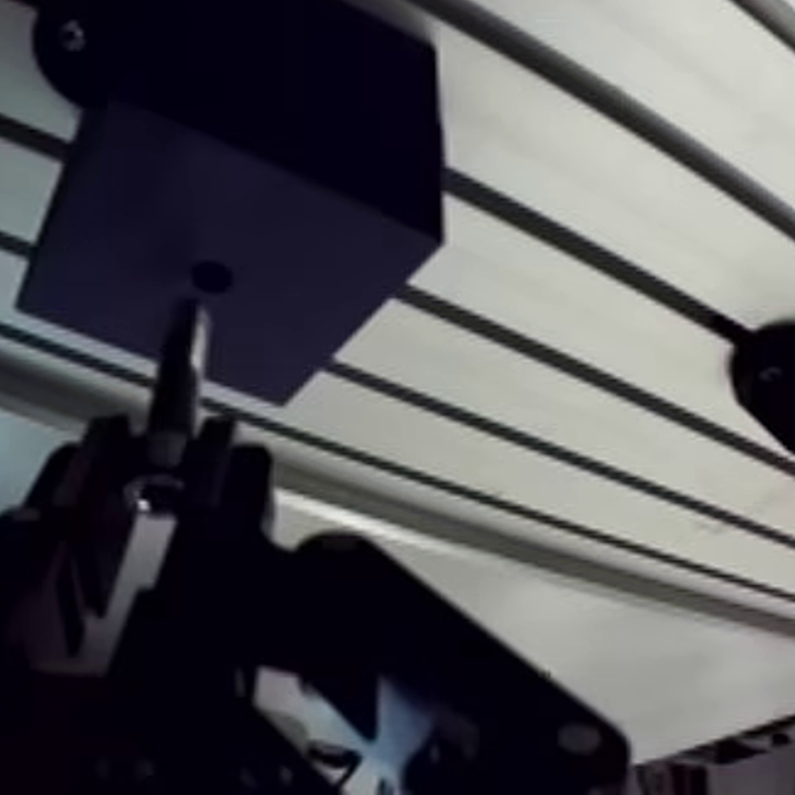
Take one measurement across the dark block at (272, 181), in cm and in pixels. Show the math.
True span ≈ 7.6 cm
Edge pixels: (86, 114), (438, 242)
Span in pixels = sqrt((438 - 86)^2 + (242 - 114)^2) = 375 px
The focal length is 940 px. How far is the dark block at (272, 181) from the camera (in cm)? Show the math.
Depth = focal length * true span / span in pixels = 940 * 7.6 / 375 = 19.1 cm
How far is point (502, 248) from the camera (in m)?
0.293
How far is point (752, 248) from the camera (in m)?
0.283
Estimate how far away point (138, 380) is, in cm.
36.9
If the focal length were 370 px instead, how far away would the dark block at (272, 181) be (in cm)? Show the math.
Depth = focal length * true span / span in pixels = 370 * 7.6 / 375 = 7.5 cm
